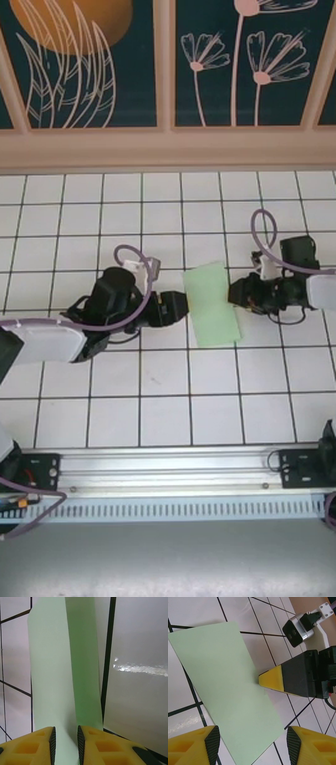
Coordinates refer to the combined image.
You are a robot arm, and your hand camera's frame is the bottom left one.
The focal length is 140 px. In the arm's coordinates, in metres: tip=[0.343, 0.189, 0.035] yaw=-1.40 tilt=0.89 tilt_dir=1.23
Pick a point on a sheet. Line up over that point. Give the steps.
Sheet: at (57, 667)
Where the gripper would land: (85, 725)
Error right in the picture: about -0.031 m
Error up in the picture: about 0.046 m
Picture right, in the arm's axes = (cos(yaw), sin(yaw)) = (cos(-1.40), sin(-1.40)) = (0.170, -0.985)
Picture up, in the arm's axes = (-sin(yaw), cos(yaw)) = (0.985, 0.170)
Move = error right * picture right + error up * picture up = -0.031 * (0.170, -0.985) + 0.046 * (0.985, 0.170) = (0.040, 0.038) m
New position = tip + move = (0.343, 0.189) + (0.040, 0.038) = (0.383, 0.227) m
Length of the move = sqrt(0.040^2 + 0.038^2) = 0.055 m
Lined up already (within 0.02 m)? 0.055 >= 0.02, so no
